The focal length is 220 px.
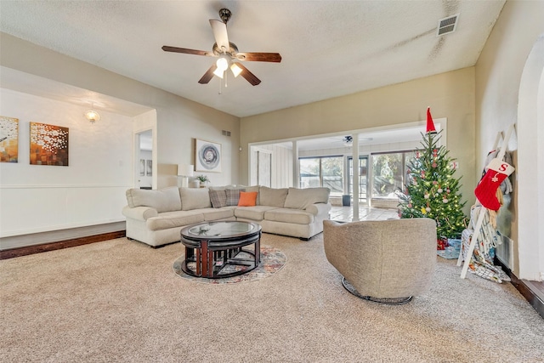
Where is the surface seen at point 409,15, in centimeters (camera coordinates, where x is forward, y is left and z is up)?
(259, -159, 191)

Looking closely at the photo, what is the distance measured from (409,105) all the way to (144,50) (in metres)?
4.65

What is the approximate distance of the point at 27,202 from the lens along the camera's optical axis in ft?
13.3

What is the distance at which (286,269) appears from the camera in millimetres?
2619

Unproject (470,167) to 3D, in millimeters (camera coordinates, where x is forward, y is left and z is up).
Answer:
(3826, -3389, 247)

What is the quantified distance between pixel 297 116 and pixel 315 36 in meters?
2.81

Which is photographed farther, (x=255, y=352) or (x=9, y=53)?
(x=9, y=53)

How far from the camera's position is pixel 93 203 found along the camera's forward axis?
16.2 ft

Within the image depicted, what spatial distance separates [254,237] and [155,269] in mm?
1215

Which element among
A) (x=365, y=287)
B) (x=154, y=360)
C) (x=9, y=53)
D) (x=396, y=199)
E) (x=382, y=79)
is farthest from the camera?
(x=396, y=199)

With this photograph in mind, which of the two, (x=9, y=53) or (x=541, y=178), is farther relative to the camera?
(x=9, y=53)

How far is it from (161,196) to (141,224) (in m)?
0.61

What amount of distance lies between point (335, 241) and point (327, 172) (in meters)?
7.73

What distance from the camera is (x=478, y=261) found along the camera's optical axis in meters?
2.58

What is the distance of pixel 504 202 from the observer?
2.50 metres

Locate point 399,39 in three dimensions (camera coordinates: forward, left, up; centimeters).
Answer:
(304, -173, 192)

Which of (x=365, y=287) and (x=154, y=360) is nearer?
(x=154, y=360)

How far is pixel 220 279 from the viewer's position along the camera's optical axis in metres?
2.35

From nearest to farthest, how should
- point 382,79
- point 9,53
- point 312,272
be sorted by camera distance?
point 312,272 < point 9,53 < point 382,79

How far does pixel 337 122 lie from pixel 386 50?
76.0 inches

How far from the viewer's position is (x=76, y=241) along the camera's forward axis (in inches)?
148

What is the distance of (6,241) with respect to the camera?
12.3ft

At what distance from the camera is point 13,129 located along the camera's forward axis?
155 inches
